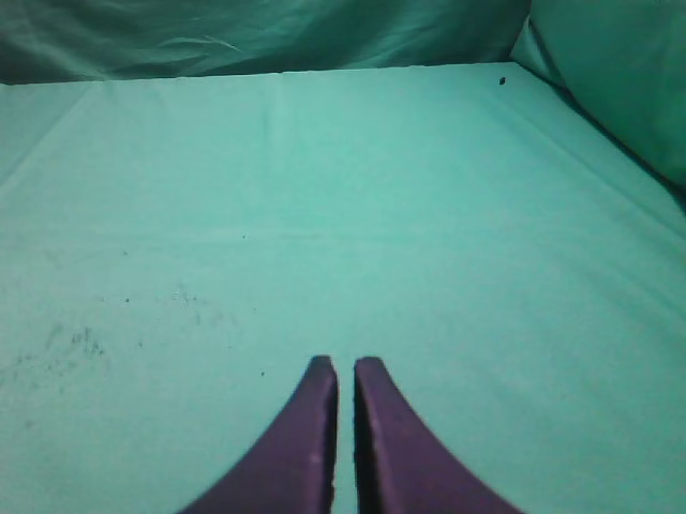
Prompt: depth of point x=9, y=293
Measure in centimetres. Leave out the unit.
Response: 35.7

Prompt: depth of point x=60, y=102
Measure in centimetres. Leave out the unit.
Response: 62.5

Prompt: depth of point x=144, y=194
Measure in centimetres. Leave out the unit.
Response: 45.3

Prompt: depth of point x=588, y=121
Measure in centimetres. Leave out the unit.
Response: 52.2

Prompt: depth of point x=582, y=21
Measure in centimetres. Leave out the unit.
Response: 51.7

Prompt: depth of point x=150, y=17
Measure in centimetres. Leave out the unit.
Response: 66.9

